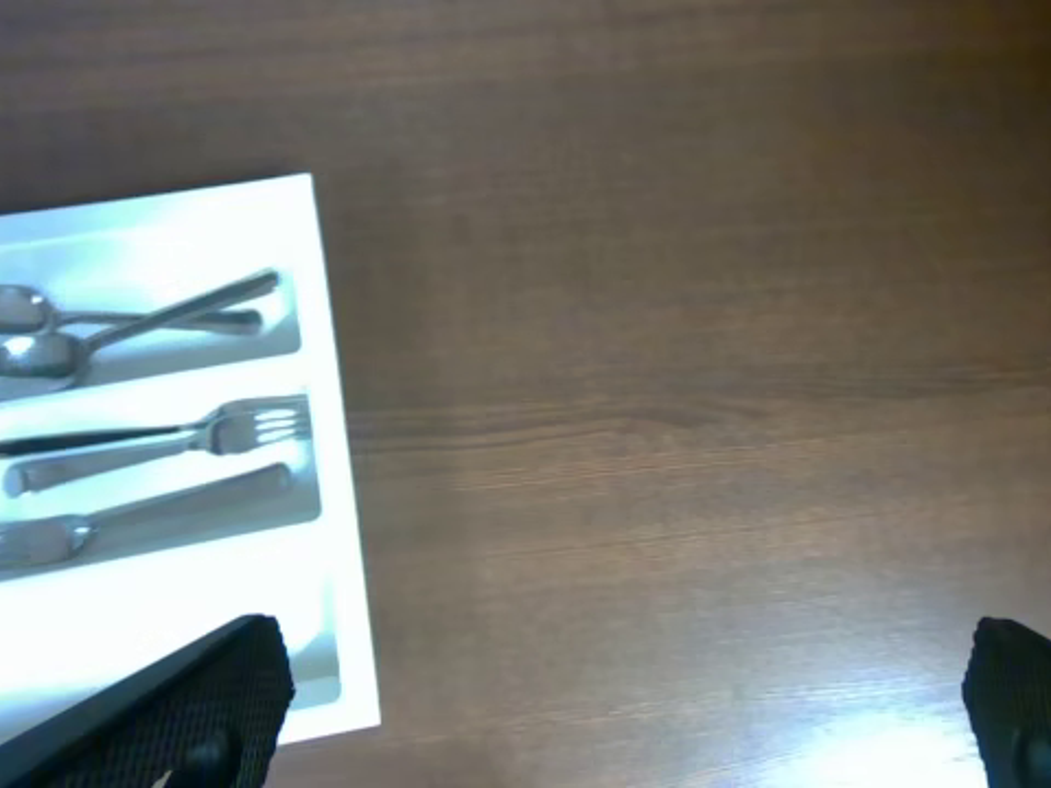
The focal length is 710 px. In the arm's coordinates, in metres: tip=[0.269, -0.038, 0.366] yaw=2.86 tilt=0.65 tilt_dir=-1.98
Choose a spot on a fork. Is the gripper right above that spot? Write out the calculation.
Fork: pixel (235, 434)
Spot straight below the gripper: (566, 566)
Gap right in the picture ≈ -0.215 m
Gap up in the picture ≈ 0.081 m
Picture right, in the arm's axes = (cos(yaw), sin(yaw)) = (cos(2.86), sin(2.86)) = (-0.961, 0.278)
Picture up, in the arm's axes = (-sin(yaw), cos(yaw)) = (-0.278, -0.961)
Move = gap right × picture right + gap up × picture up = -0.215 × (-0.961, 0.278) + 0.081 × (-0.278, -0.961) = (0.184, -0.138) m
New position = tip + move = (0.269, -0.038) + (0.184, -0.138) = (0.453, -0.176) m
Distance to move = √(0.184² + (-0.138)²) = 0.230 m
Lined up (within 0.02 m)? 0.230 ≥ 0.02, so no
